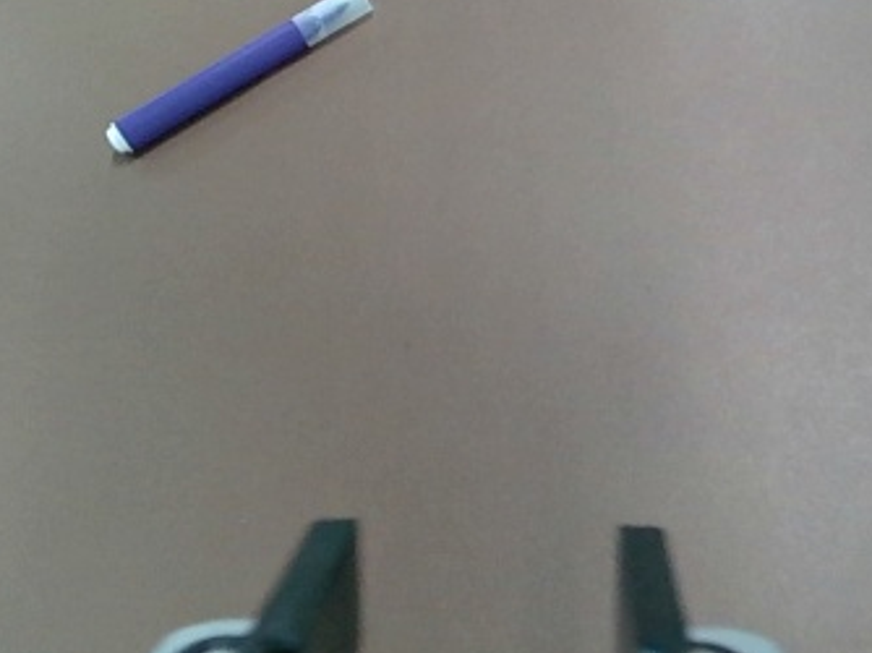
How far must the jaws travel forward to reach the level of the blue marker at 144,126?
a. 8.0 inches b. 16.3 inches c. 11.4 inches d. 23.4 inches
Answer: c. 11.4 inches
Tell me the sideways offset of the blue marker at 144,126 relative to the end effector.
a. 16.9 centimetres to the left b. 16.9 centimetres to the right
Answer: a. 16.9 centimetres to the left
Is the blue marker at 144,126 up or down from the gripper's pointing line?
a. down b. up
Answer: b. up
